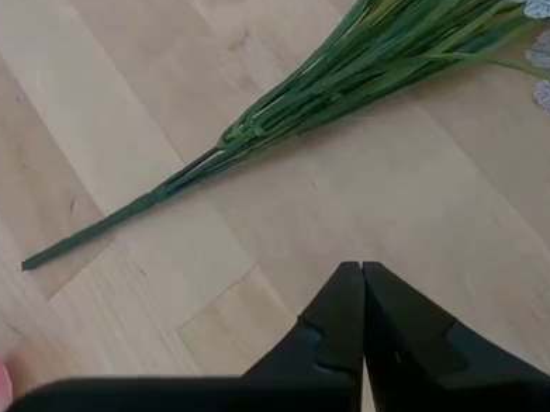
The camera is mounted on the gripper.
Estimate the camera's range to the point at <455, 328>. around 0.07 metres
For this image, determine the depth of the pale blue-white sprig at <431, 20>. around 0.15 metres
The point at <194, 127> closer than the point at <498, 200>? no
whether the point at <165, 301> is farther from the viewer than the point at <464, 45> yes
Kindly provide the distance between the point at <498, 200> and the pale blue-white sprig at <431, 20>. around 0.07 metres
